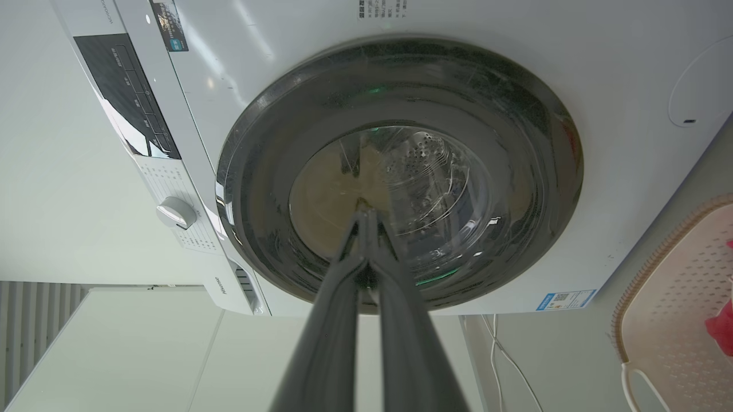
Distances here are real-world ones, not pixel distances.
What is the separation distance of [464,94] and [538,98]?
0.271 ft

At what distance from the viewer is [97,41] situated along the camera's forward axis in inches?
12.98

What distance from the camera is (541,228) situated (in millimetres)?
420

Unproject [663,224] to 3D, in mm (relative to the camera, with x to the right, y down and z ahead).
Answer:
(519, 39, 469)

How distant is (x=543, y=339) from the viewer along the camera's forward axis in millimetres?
838

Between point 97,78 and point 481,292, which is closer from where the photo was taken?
point 97,78

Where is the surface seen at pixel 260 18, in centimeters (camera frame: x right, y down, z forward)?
(-10.5, -18.7, 28.3)

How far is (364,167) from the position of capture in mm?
436

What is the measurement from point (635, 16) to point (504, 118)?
0.174m

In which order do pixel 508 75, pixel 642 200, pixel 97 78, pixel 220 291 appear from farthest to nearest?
pixel 220 291, pixel 642 200, pixel 97 78, pixel 508 75

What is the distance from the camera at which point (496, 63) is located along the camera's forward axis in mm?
277

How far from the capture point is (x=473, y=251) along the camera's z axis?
0.495m

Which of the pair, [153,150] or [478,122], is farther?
[153,150]

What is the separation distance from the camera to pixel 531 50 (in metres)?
0.304

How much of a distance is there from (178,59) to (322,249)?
1.124ft

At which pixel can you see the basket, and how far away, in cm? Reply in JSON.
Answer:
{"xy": [670, 303], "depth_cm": 38.5}

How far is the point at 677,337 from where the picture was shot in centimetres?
40.1

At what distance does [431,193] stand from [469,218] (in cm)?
7.8
